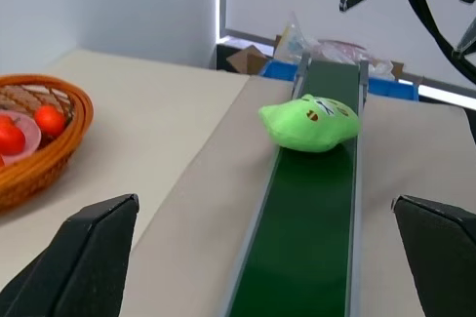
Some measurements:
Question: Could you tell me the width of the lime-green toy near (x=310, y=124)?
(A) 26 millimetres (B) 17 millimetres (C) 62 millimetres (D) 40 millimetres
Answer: C

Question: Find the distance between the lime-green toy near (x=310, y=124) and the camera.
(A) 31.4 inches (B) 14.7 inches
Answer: B

